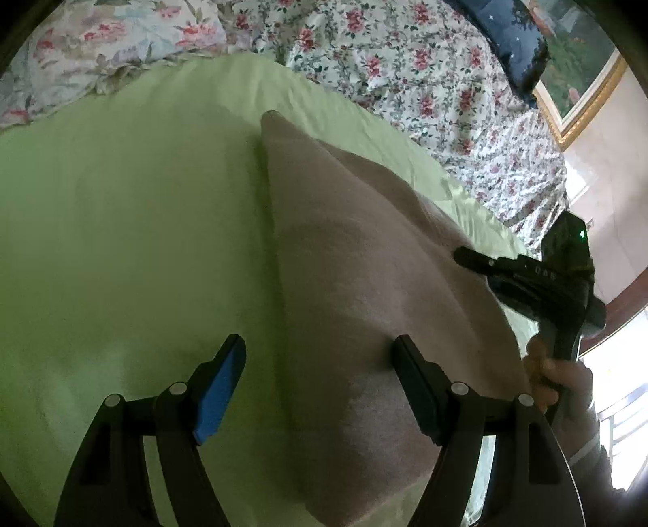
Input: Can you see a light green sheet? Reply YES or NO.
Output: YES
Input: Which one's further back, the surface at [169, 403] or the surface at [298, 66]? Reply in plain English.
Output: Probably the surface at [298, 66].
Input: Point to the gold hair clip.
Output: I can't tell, because I don't see any gold hair clip.
